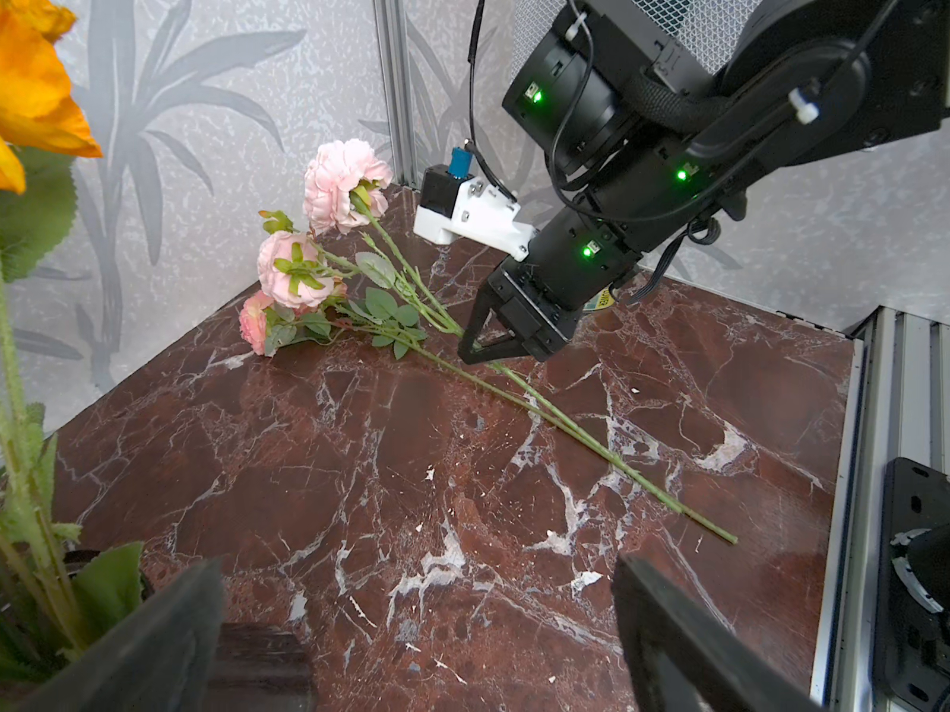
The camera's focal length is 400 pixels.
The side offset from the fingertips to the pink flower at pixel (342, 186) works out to 63 mm left.
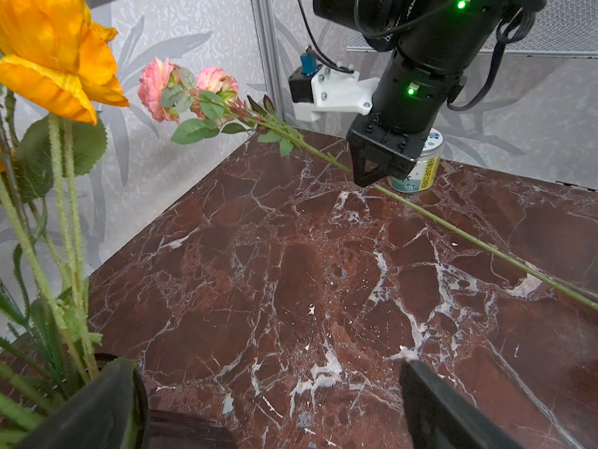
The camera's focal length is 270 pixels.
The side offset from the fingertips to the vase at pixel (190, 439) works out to 62 mm left.
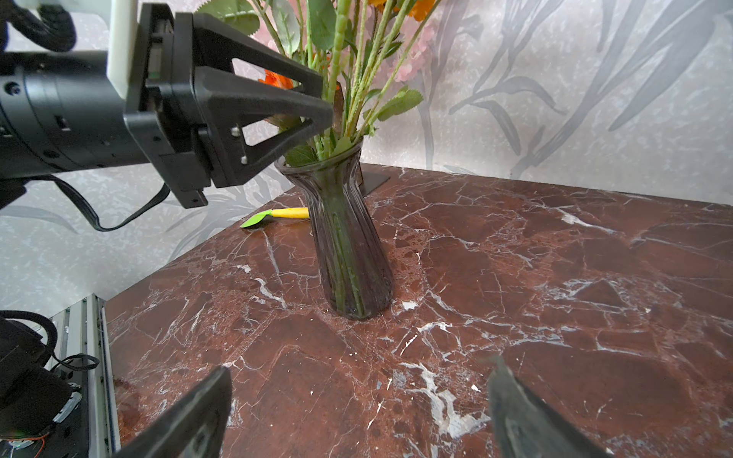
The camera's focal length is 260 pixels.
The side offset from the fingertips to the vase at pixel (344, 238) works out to 18 mm left.
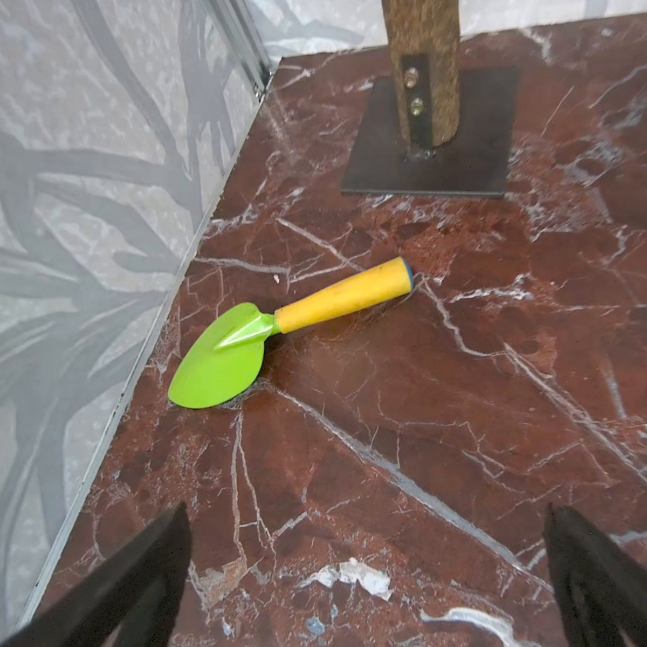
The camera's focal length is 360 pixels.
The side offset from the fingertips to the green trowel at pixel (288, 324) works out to 56 mm left.
